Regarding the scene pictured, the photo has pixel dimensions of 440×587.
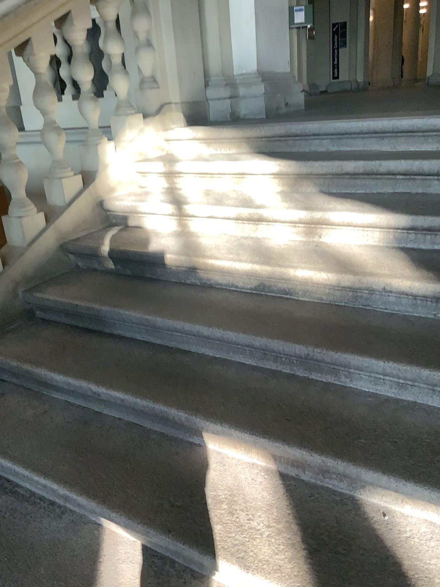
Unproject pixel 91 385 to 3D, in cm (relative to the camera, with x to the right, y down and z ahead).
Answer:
(-45, 35, 173)

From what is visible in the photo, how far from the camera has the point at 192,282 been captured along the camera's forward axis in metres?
2.09

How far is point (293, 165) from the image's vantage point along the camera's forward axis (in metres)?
2.46

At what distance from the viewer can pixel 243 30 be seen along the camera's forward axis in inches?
126

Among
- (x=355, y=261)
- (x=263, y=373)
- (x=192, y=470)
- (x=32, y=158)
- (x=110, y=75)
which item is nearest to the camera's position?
(x=192, y=470)

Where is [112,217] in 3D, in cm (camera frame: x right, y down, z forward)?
(-56, -36, 258)

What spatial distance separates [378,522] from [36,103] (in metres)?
2.17

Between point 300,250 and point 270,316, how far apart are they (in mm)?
374

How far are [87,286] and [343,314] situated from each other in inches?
45.9

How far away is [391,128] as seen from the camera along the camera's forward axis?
7.82 feet

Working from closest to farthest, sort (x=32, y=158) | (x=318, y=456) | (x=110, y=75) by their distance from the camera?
1. (x=318, y=456)
2. (x=32, y=158)
3. (x=110, y=75)

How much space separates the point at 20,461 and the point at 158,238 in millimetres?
1150

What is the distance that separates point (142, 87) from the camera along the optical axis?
9.47ft

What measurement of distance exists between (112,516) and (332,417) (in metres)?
0.69

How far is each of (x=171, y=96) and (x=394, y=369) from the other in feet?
7.43

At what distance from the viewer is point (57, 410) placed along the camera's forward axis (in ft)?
6.03

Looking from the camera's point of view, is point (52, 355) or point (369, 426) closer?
point (369, 426)

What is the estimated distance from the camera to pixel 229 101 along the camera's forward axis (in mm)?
3242

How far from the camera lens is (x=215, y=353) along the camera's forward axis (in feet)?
5.94

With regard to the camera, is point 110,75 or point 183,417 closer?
point 183,417

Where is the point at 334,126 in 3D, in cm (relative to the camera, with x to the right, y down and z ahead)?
(60, -83, 252)

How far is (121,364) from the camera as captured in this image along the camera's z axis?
1831 mm

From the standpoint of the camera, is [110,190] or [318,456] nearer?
[318,456]
